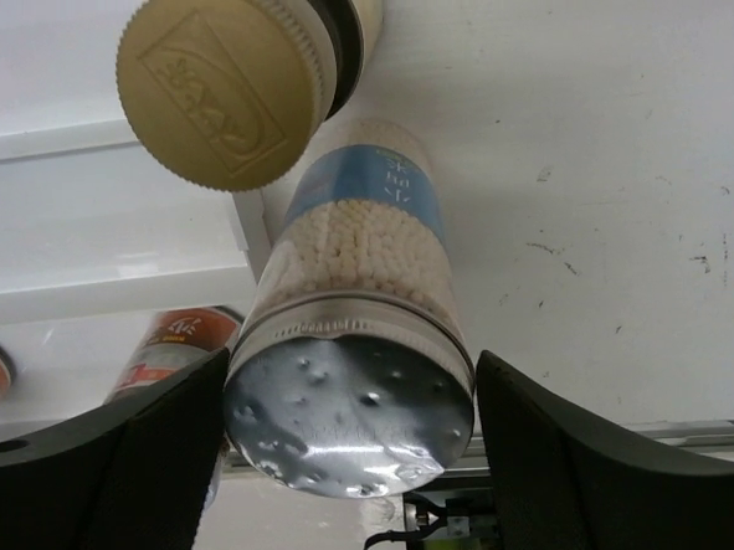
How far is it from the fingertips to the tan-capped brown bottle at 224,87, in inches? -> Close to 3.8 inches.
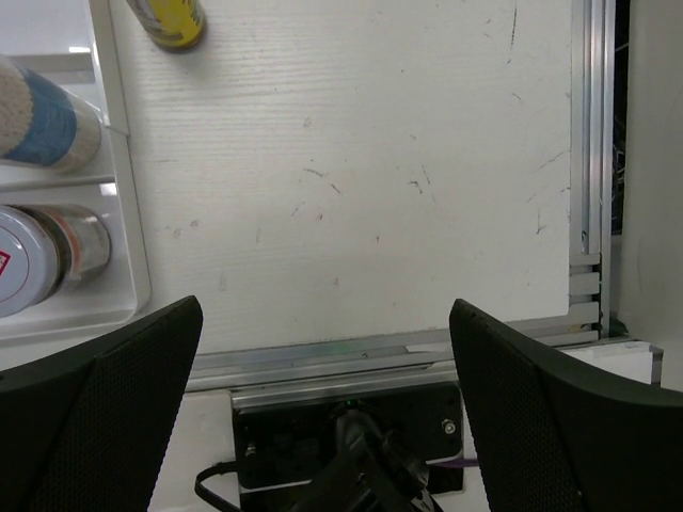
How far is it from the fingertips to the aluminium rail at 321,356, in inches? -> Close to 8.9 inches.
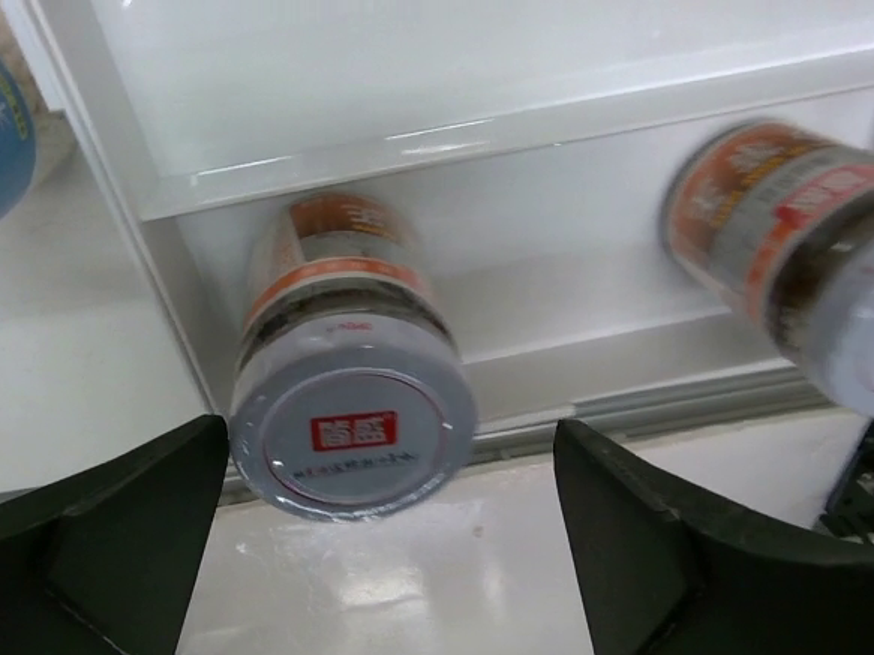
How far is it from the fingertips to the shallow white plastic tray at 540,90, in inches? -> Close to 5.0 inches.
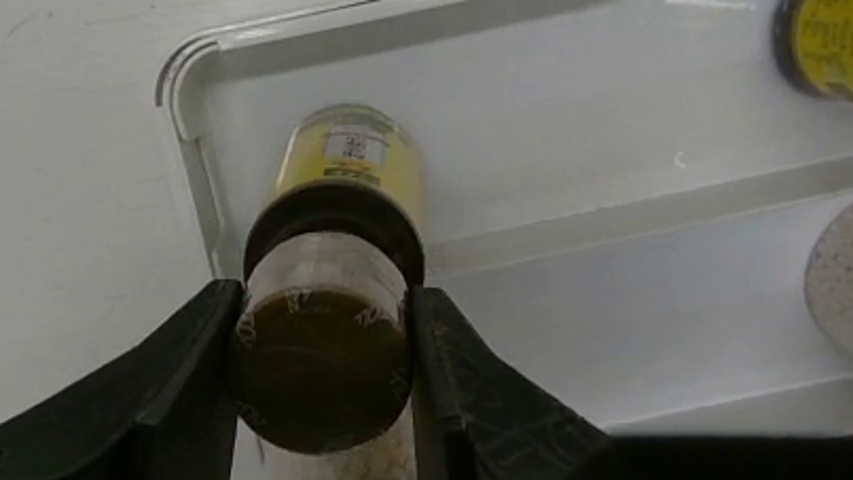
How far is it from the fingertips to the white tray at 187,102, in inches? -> Close to 4.6 inches.
